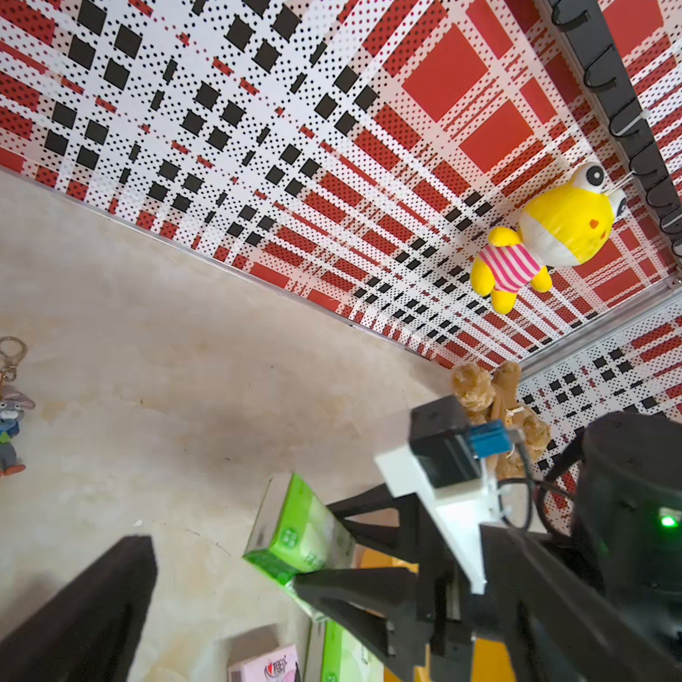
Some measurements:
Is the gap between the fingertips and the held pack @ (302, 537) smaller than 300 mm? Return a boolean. true
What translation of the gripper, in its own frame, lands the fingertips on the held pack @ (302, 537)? left: 12 mm; down: 125 mm; forward: 98 mm
